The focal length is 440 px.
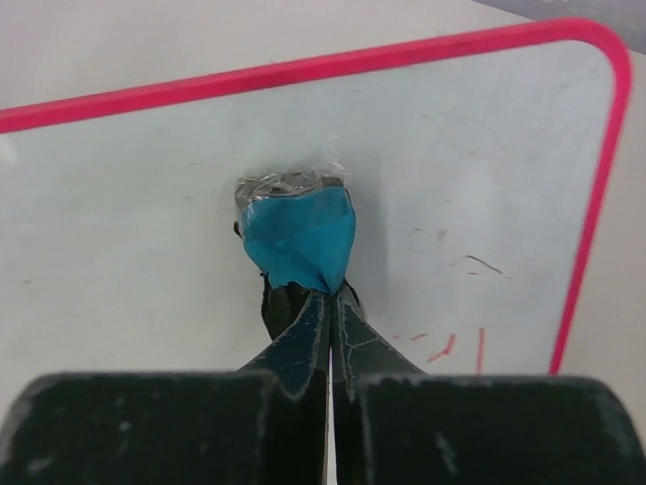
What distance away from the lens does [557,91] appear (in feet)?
0.439

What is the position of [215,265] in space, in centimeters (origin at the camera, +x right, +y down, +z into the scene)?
(-3.9, 0.8, 16.1)

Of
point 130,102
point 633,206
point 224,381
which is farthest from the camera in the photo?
point 633,206

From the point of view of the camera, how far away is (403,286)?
17.6 centimetres

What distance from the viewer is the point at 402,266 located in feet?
0.556

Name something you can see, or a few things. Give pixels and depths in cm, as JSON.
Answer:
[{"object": "board", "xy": [111, 244], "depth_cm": 15.1}]

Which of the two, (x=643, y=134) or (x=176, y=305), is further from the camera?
(x=643, y=134)

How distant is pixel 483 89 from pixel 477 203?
0.134 ft

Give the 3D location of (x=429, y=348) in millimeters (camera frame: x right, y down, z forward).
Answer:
(49, 49, 199)

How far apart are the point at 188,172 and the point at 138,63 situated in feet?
1.183

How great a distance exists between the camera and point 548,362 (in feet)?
0.694

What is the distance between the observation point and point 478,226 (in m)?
0.161

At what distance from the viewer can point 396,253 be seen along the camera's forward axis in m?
0.165

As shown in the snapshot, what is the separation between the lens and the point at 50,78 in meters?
0.433

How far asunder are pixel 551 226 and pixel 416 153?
6.4 cm

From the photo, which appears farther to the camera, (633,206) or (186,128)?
(633,206)

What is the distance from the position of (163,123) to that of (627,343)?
38.0 centimetres

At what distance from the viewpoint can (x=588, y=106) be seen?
0.137m
